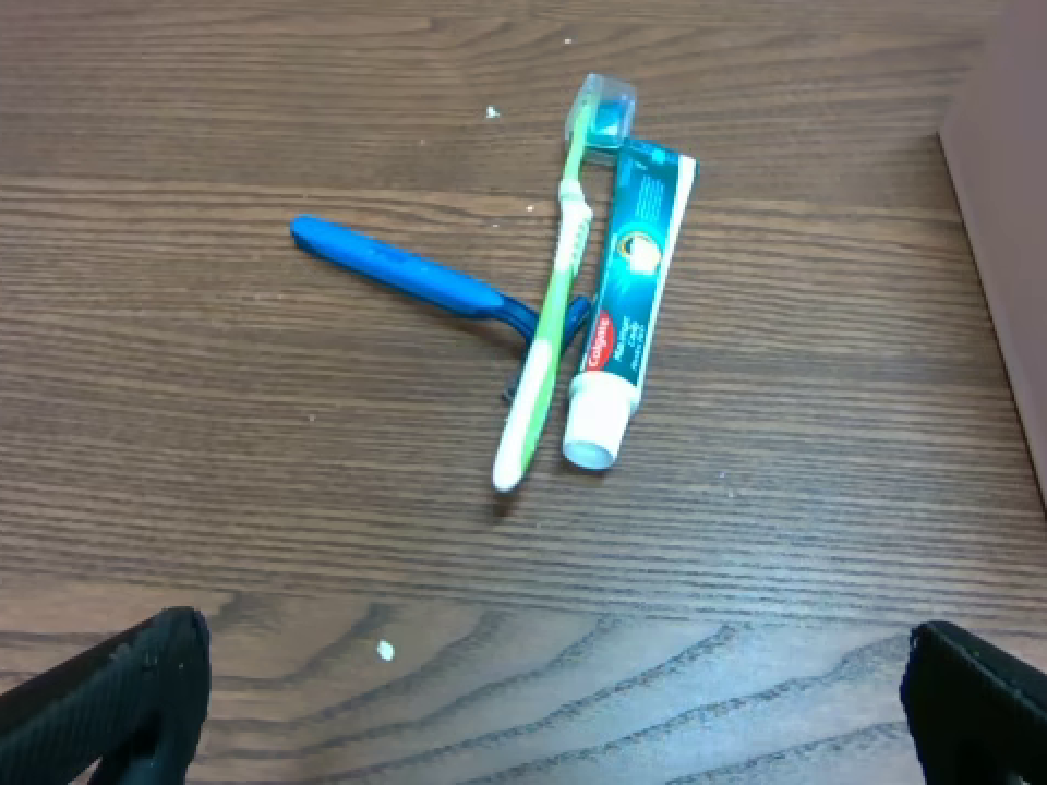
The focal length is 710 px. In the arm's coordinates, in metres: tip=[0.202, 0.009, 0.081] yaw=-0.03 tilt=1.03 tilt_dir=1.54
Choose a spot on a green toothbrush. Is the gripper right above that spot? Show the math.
Green toothbrush: pixel (607, 101)
Going straight down, the gripper lands at: (553, 737)
Offset right in the picture ≈ 0.019 m
Offset up in the picture ≈ 0.237 m
Picture right, in the arm's axes = (cos(yaw), sin(yaw)) = (cos(-0.03), sin(-0.03)) = (1.000, -0.030)
Picture up, in the arm's axes = (-sin(yaw), cos(yaw)) = (0.030, 1.000)
Move = offset right × picture right + offset up × picture up = 0.019 × (1.000, -0.030) + 0.237 × (0.030, 1.000) = (0.026, 0.236) m
Goal = tip + move = (0.202, 0.009) + (0.026, 0.236) = (0.228, 0.245) m
Length of the move = √(0.026² + 0.236²) = 0.237 m
Lined up (within 0.02 m)? 0.237 ≥ 0.02, so no
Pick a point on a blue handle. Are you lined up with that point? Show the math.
Blue handle: pixel (330, 240)
Going straight down, the gripper lands at: (553, 737)
Offset right in the picture ≈ -0.081 m
Offset up in the picture ≈ 0.156 m
Picture right, in the arm's axes = (cos(yaw), sin(yaw)) = (cos(-0.03), sin(-0.03)) = (1.000, -0.030)
Picture up, in the arm's axes = (-sin(yaw), cos(yaw)) = (0.030, 1.000)
Move = offset right × picture right + offset up × picture up = -0.081 × (1.000, -0.030) + 0.156 × (0.030, 1.000) = (-0.076, 0.158) m
Goal = tip + move = (0.202, 0.009) + (-0.076, 0.158) = (0.126, 0.167) m
Length of the move = √((-0.076)² + 0.158²) = 0.175 m
Lined up (within 0.02 m)? 0.175 ≥ 0.02, so no
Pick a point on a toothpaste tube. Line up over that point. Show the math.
Toothpaste tube: pixel (655, 177)
Going straight down, the gripper lands at: (553, 737)
Offset right in the picture ≈ 0.034 m
Offset up in the picture ≈ 0.185 m
Picture right, in the arm's axes = (cos(yaw), sin(yaw)) = (cos(-0.03), sin(-0.03)) = (1.000, -0.030)
Picture up, in the arm's axes = (-sin(yaw), cos(yaw)) = (0.030, 1.000)
Move = offset right × picture right + offset up × picture up = 0.034 × (1.000, -0.030) + 0.185 × (0.030, 1.000) = (0.040, 0.184) m
Goal = tip + move = (0.202, 0.009) + (0.040, 0.184) = (0.242, 0.193) m
Length of the move = √(0.040² + 0.184²) = 0.188 m
Already lined up (within 0.02 m)? 0.188 ≥ 0.02, so no
